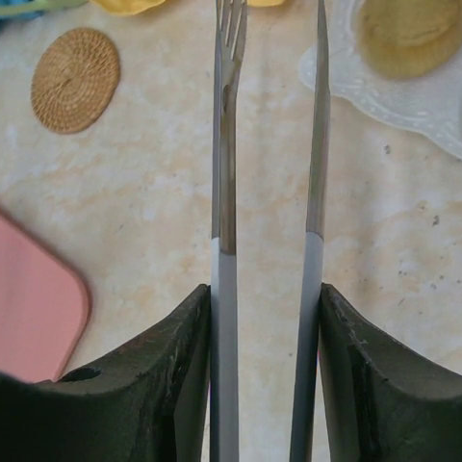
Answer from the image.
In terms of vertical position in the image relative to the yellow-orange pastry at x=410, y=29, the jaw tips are further down.
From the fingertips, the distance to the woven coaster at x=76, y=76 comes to 32.9 centimetres.
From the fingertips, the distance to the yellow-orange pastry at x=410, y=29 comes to 18.5 centimetres.
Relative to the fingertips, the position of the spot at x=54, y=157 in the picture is higher.
